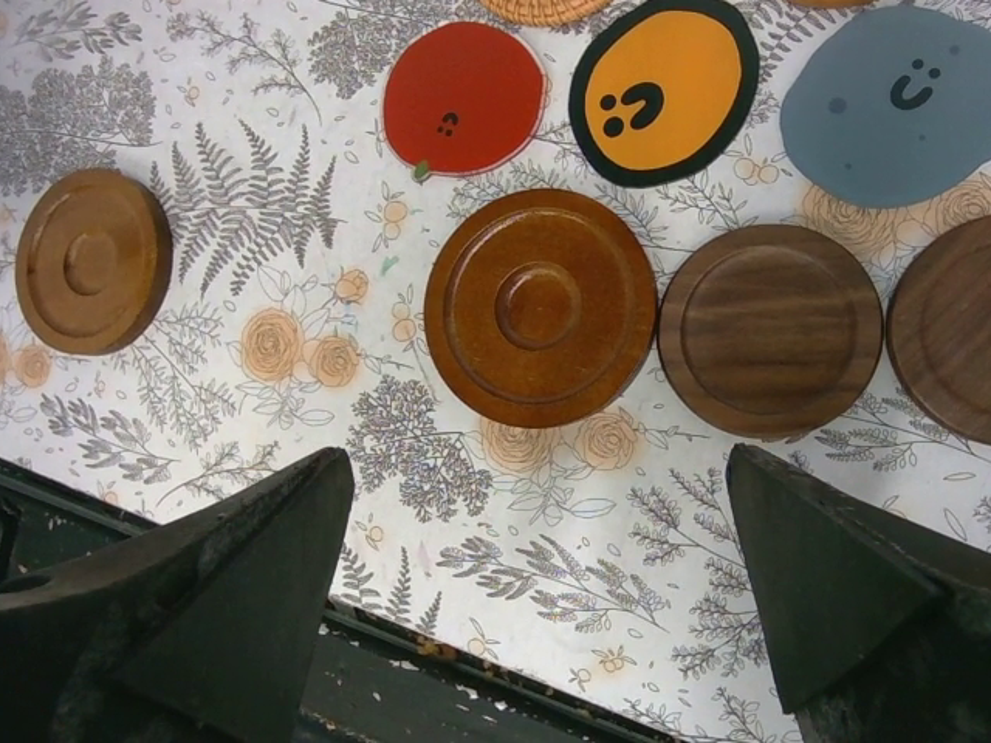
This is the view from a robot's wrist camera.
Q1. Turning the image 90 degrees clockwise, in which half would the grey-blue coaster @ (906, 96) land, top or bottom?
A1. bottom

Q2. Which way should the camera turn, left or right, for the grey-blue coaster @ (906, 96) to leave the frame before whatever is at the centre of the current view does?
A2. left

